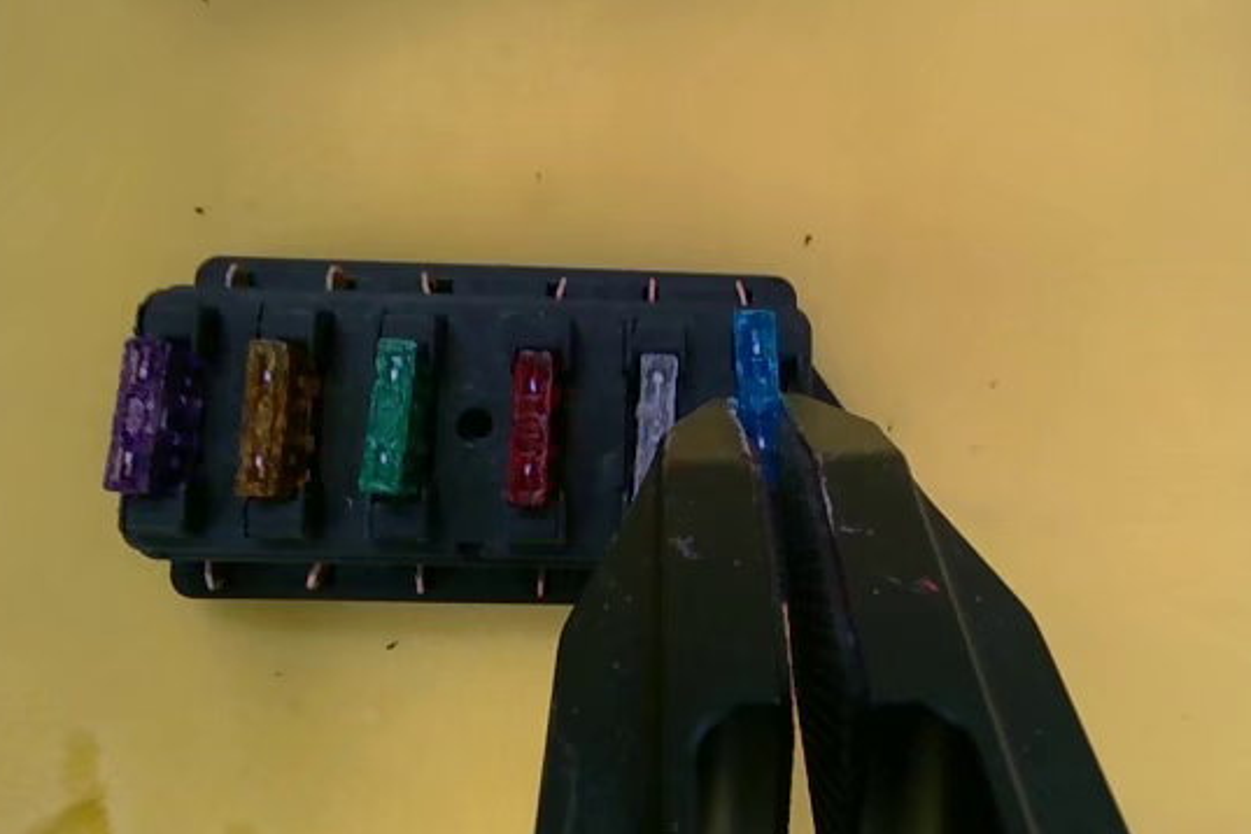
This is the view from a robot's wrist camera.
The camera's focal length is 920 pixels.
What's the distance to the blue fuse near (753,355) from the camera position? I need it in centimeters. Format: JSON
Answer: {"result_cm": 11.2}
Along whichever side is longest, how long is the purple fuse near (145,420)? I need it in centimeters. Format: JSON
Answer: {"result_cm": 2.0}
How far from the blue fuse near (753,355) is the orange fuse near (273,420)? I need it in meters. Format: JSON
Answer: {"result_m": 0.063}
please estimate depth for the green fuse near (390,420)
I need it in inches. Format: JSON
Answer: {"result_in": 4.7}
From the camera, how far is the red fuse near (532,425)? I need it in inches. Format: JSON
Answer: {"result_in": 4.8}
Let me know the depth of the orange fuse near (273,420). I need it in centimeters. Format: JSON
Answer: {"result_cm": 11.9}
